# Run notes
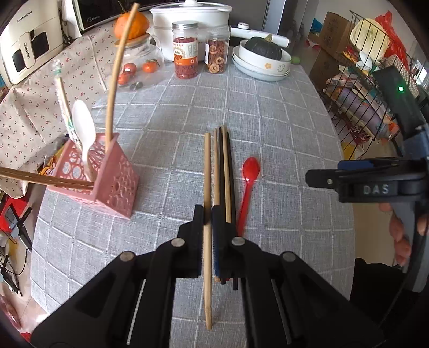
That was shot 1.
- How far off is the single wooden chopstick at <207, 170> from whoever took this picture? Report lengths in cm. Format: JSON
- {"result_cm": 14.5}
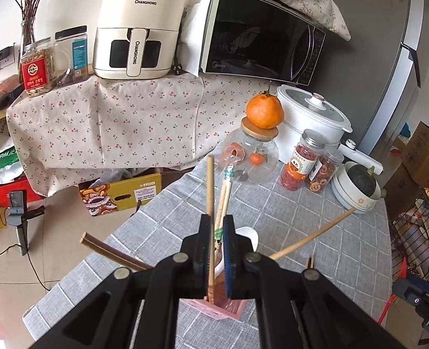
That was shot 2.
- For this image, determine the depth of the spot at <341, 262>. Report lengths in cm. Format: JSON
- {"result_cm": 31.0}
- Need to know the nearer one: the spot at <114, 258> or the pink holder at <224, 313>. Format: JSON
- {"result": "spot at <114, 258>"}
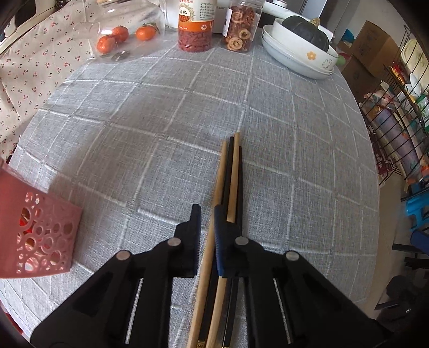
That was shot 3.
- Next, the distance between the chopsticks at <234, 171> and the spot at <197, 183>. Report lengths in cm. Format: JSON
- {"result_cm": 3.4}
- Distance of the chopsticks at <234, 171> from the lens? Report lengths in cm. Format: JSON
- {"result_cm": 14.6}
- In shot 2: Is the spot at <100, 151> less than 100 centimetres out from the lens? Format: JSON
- {"result": true}
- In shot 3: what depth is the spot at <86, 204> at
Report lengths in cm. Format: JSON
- {"result_cm": 12.0}
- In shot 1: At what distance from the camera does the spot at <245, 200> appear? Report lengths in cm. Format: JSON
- {"result_cm": 23.0}
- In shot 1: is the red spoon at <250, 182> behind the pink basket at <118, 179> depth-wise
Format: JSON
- {"result": true}
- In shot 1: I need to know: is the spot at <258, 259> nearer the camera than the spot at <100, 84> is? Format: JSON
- {"result": true}
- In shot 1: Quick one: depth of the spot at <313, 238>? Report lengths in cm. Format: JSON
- {"result_cm": 20.3}
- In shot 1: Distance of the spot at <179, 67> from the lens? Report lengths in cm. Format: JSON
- {"result_cm": 33.4}
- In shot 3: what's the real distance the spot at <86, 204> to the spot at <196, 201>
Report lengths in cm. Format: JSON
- {"result_cm": 10.4}
